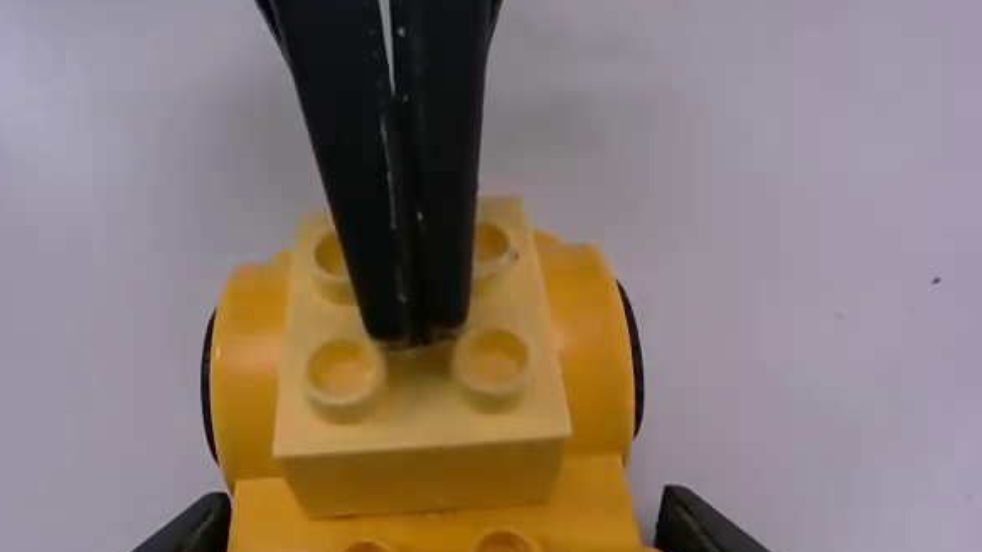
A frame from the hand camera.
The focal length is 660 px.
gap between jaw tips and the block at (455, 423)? Approximately 3.2 cm
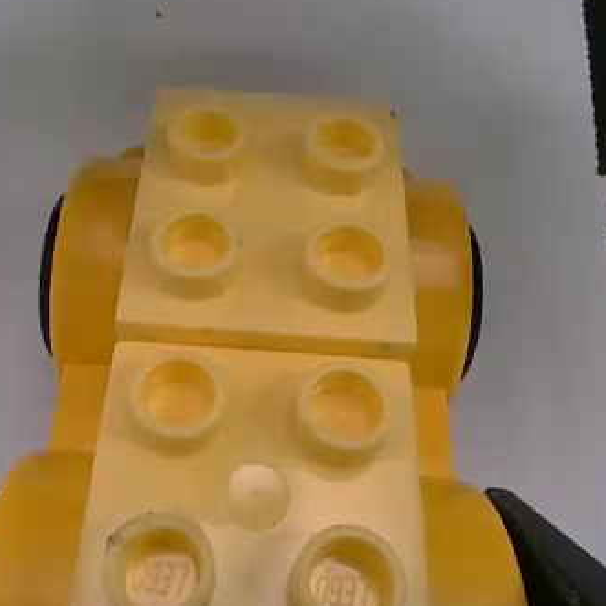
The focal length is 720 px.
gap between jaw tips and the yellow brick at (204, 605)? Approximately 3.6 cm
